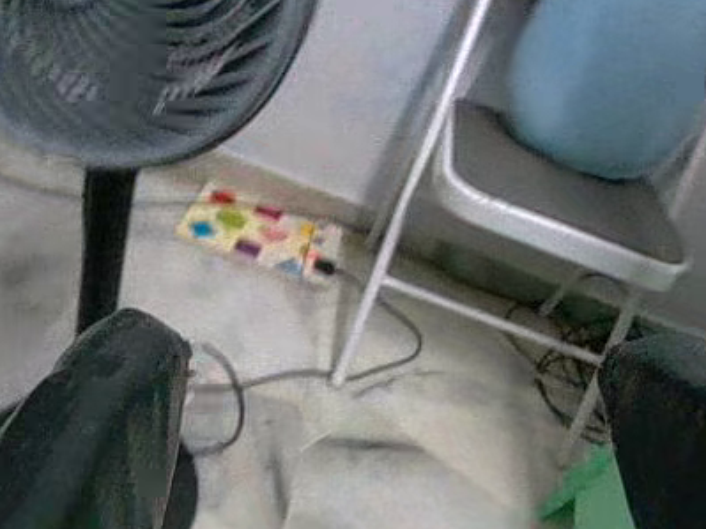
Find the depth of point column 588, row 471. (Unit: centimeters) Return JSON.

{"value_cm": 99.6}

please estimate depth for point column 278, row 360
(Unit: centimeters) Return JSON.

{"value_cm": 111.7}

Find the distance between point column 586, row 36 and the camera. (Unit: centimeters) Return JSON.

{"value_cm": 104.4}

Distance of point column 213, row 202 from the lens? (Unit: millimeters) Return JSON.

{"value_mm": 1374}

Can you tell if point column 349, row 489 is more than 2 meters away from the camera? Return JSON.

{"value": false}

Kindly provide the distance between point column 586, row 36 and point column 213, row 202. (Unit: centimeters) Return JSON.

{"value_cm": 70.7}

